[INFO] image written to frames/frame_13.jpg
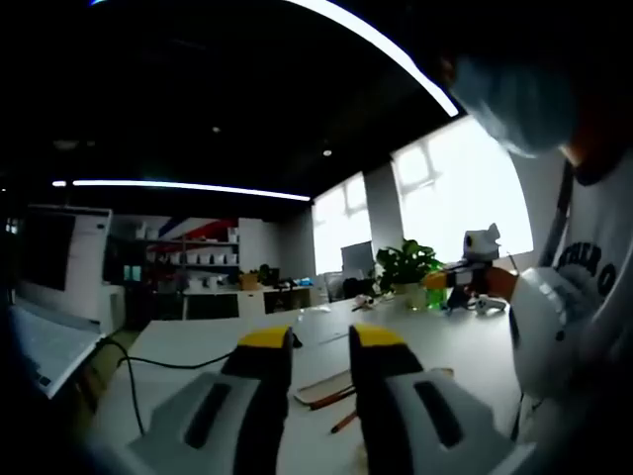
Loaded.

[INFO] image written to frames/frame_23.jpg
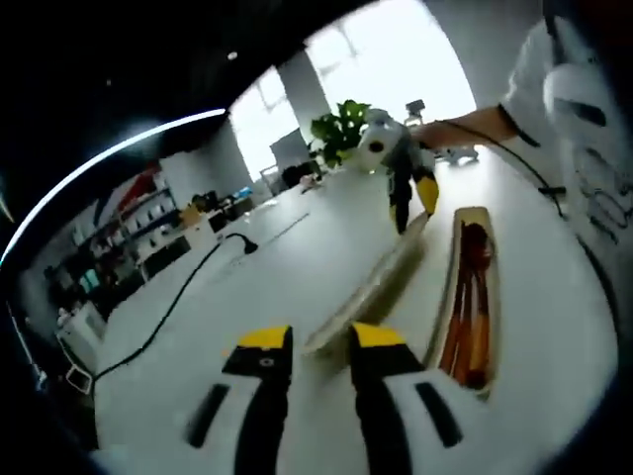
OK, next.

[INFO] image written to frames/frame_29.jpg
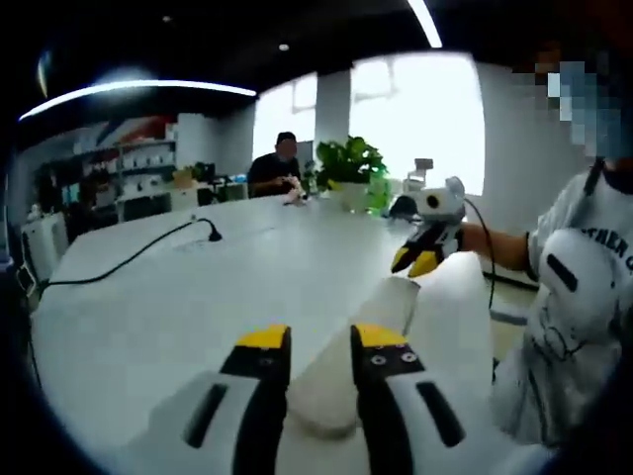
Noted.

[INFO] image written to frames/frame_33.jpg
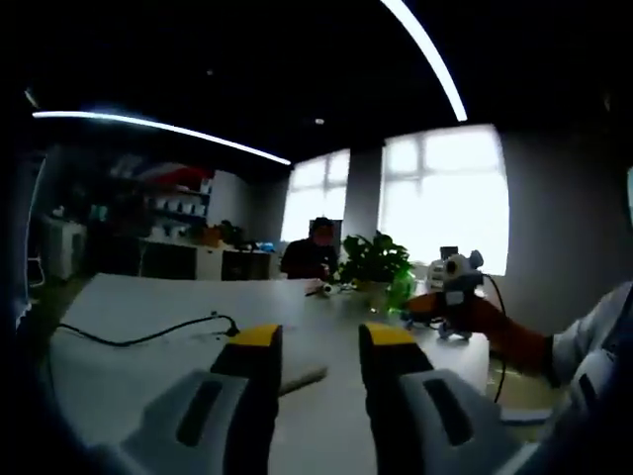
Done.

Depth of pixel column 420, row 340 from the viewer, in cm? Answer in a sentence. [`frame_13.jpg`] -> Measured from the camera, pixel column 420, row 340 is 50 cm away.
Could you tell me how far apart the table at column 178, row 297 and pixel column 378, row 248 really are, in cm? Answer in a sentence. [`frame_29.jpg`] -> The straight-line distance between the table at column 178, row 297 and pixel column 378, row 248 is 42 cm.
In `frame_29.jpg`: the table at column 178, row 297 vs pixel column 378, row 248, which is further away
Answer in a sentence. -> Between pixel column 378, row 248 and the table at column 178, row 297, the one that lies farther from the camera is pixel column 378, row 248.
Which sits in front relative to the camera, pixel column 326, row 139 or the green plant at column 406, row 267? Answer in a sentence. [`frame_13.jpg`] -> For pixel column 326, row 139 versus the green plant at column 406, row 267, closer to the camera is the green plant at column 406, row 267.
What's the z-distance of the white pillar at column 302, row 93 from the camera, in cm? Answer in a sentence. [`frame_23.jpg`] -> The depth of the white pillar at column 302, row 93 is 255 cm.
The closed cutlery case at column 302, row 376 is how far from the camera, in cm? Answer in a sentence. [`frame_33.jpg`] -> The closed cutlery case at column 302, row 376 is at a depth of 35 cm.
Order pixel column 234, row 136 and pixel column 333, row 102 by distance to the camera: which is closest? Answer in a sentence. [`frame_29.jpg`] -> Between pixel column 234, row 136 and pixel column 333, row 102, the one that comes first in depth is pixel column 333, row 102.
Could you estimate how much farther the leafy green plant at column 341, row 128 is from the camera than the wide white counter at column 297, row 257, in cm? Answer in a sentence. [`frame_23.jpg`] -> Seen from the camera, the leafy green plant at column 341, row 128 lies further off than the wide white counter at column 297, row 257 by about 51 cm.
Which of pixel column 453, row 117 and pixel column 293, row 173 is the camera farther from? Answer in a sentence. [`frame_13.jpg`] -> Between pixel column 293, row 173 and pixel column 453, row 117, the one that lies farther from the camera is pixel column 293, row 173.
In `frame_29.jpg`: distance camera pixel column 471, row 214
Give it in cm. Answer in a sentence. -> From the lens, pixel column 471, row 214 is about 192 cm away.
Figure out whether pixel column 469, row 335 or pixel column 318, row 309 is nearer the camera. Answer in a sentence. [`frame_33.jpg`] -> Looking at pixel column 318, row 309 and pixel column 469, row 335, the camera sits closer to pixel column 469, row 335.
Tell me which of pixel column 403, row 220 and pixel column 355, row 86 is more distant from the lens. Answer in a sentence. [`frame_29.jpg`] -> Comparing pixel column 403, row 220 with pixel column 355, row 86, the object at greater depth is pixel column 355, row 86.
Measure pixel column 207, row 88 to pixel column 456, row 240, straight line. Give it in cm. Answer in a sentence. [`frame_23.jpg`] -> The segment joining pixel column 207, row 88 and pixel column 456, row 240 has a length of 426 cm.
